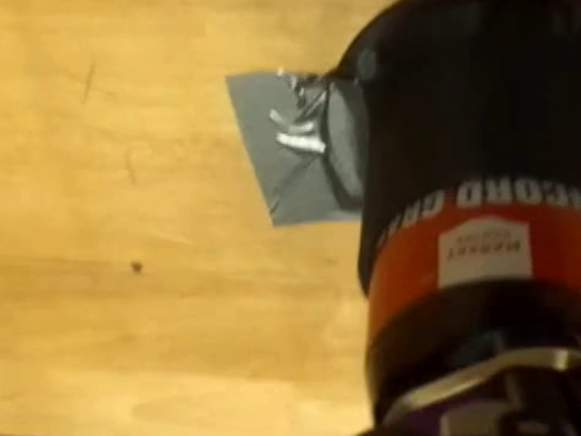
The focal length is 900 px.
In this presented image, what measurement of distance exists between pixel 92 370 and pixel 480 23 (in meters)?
0.258

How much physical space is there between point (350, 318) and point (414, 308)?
175 millimetres

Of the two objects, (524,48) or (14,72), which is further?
(14,72)

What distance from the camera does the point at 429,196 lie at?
21.2 cm

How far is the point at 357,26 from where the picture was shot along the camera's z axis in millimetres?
269

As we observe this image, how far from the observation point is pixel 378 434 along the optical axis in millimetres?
119

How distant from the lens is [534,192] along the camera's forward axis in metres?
0.202

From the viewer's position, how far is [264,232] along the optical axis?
1.107 ft

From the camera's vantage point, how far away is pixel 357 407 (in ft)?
1.363

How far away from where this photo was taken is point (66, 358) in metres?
0.413

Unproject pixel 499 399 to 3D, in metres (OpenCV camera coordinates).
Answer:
(0.034, 0.030, 0.142)

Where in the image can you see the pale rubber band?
[481, 376]

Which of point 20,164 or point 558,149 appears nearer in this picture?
point 558,149

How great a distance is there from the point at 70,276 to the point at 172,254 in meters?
0.047

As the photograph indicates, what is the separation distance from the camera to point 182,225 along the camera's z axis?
1.118ft

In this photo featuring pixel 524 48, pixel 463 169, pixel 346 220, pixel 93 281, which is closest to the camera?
pixel 463 169

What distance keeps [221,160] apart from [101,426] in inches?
7.87

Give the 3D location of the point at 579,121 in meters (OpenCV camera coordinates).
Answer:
(0.073, -0.024, 0.222)
